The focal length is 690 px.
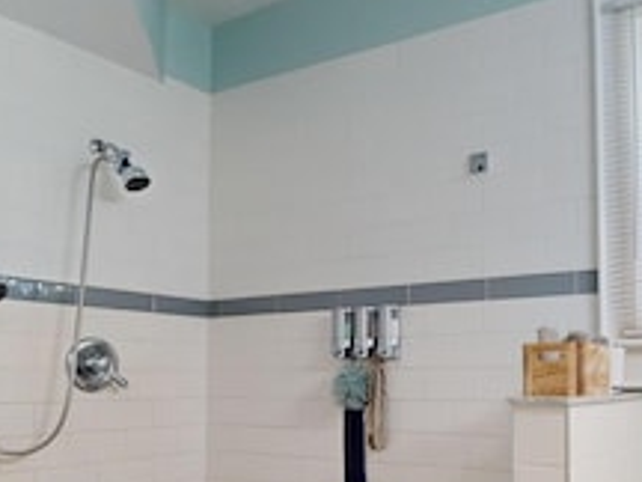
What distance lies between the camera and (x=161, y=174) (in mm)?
2913

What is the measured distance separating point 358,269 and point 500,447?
0.83 m

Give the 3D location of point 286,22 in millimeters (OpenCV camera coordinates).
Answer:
(-82, -819, 2911)

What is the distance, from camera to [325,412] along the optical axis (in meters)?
2.52

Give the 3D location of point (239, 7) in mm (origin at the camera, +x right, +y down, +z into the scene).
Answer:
(-265, -886, 3001)

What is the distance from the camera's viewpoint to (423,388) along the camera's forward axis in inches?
89.7

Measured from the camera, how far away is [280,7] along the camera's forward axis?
9.63 feet

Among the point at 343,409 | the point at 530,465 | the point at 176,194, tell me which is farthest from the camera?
the point at 176,194

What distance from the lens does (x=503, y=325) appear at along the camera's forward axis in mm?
2121

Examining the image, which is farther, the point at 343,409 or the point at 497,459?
the point at 343,409

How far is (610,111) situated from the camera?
78.5 inches

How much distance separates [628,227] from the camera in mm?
1900

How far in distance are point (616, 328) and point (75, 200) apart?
1860 millimetres

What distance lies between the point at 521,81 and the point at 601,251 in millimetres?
624

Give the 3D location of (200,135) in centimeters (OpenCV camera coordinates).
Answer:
(-44, -40, 308)

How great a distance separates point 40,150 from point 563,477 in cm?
202

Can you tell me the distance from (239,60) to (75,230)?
3.16ft

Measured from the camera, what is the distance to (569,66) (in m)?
2.12

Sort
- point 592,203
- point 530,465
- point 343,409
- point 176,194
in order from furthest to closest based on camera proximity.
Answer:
1. point 176,194
2. point 343,409
3. point 592,203
4. point 530,465

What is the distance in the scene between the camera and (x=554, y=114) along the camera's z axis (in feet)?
6.95

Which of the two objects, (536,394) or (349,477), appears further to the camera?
(349,477)

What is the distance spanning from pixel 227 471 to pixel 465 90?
1.70 m

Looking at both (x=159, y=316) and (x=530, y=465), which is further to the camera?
(x=159, y=316)
